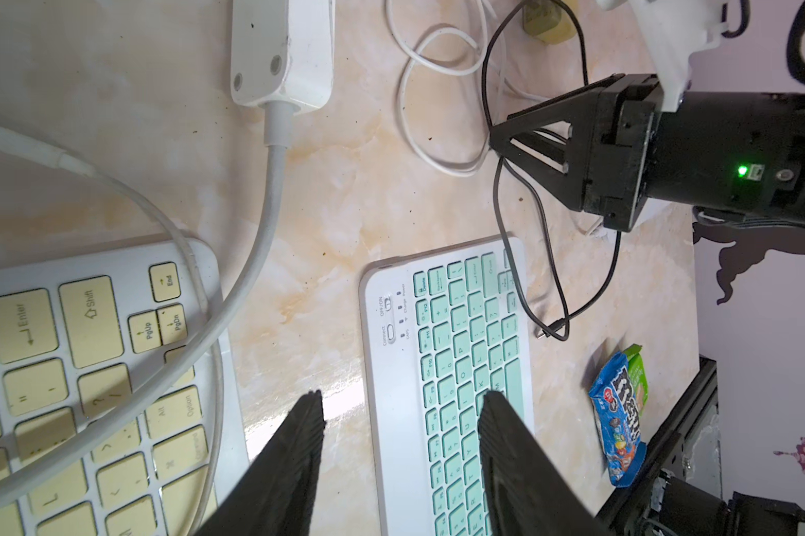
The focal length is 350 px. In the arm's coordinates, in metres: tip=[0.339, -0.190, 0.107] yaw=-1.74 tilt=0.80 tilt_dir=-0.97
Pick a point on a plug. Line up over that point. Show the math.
Plug: pixel (281, 63)
Spot straight below the gripper: (285, 337)
Error right in the picture ~ -0.016 m
Error up in the picture ~ 0.108 m
Picture right, in the arm's axes = (cos(yaw), sin(yaw)) = (cos(-1.74), sin(-1.74)) = (-0.168, -0.986)
Picture up, in the arm's axes = (-sin(yaw), cos(yaw)) = (0.986, -0.168)
Move = error right * picture right + error up * picture up = -0.016 * (-0.168, -0.986) + 0.108 * (0.986, -0.168) = (0.109, -0.002) m
Goal = tip + move = (0.339, -0.190) + (0.109, -0.002) = (0.448, -0.192) m
Length of the move = sqrt(0.109**2 + (-0.002)**2) = 0.109 m
Lined up before moving (within 0.02 m)? 0.109 >= 0.02, so no
